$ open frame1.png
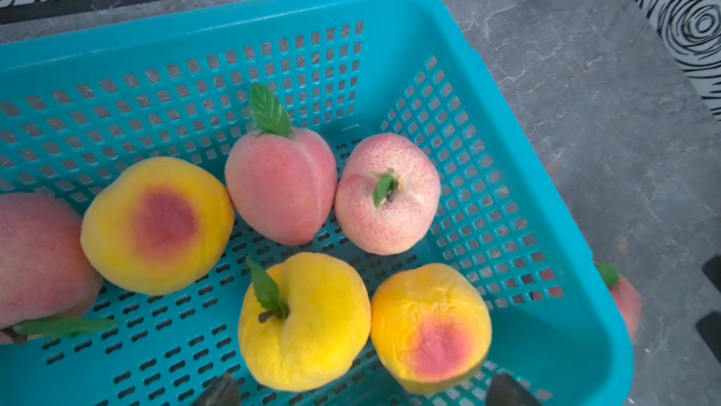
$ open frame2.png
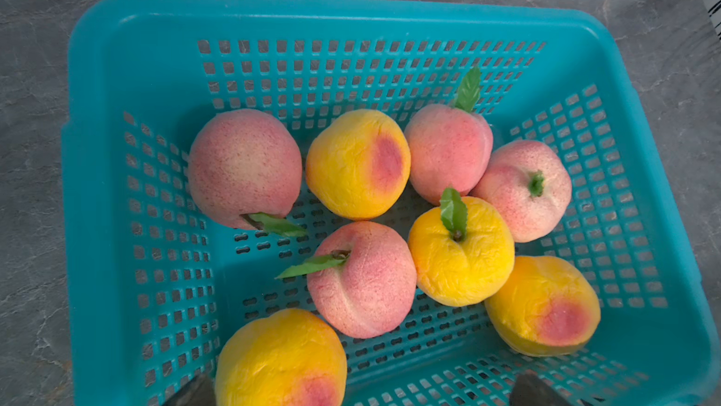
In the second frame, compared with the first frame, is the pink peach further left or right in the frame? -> left
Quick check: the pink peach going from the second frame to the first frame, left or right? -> right
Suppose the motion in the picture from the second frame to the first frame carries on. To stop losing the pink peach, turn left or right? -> right
